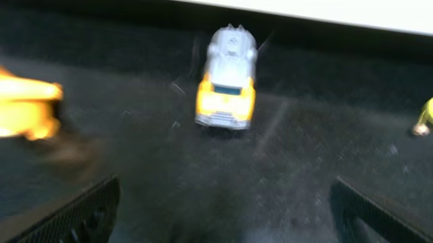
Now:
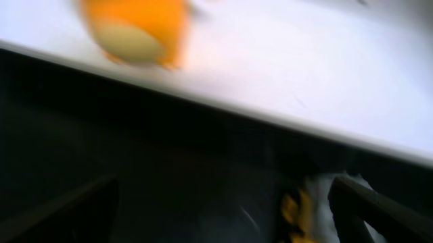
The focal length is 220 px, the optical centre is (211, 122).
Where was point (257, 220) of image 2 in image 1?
[185, 93]
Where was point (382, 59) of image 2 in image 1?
out of view
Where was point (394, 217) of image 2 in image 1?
on the gripper
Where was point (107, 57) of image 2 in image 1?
out of view
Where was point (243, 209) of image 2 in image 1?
[174, 87]
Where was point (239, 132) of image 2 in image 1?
[174, 45]
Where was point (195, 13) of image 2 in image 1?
out of view
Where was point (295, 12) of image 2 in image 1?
out of view
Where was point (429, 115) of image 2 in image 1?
out of view
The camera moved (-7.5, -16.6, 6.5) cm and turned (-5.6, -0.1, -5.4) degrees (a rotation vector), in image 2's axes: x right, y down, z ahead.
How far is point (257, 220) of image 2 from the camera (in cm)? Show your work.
Match in image 1: (185, 93)
Lens distortion: small
Corrected for the turn = (185, 93) rotated by (5.6, 0.1, 5.4) degrees = (189, 68)
Shift in y = 68 - 220 = -152 px
Pixels from centre = 68 - 122 = -54 px
Depth = (focal length * move down - pixels from centre * move ahead) / shift = (220 * (-16.6) - (-54) * 6.5) / (-152) = (-3652 - (-351)) / (-152) = -3301 / (-152) = 21.7 cm
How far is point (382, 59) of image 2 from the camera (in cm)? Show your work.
Match in image 1: out of view, so can't triangulate
Estimated depth: about 18.9 cm
